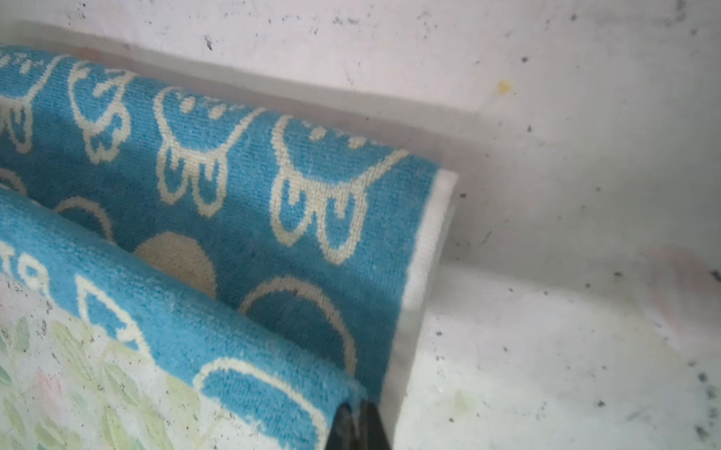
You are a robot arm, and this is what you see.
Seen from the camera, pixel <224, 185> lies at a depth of 0.132 m.
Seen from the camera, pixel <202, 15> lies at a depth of 0.151 m.
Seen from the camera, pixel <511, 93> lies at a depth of 0.114 m.
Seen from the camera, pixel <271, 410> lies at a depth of 0.104 m.
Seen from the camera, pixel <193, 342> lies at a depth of 0.112 m.
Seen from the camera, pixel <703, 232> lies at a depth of 0.103 m.
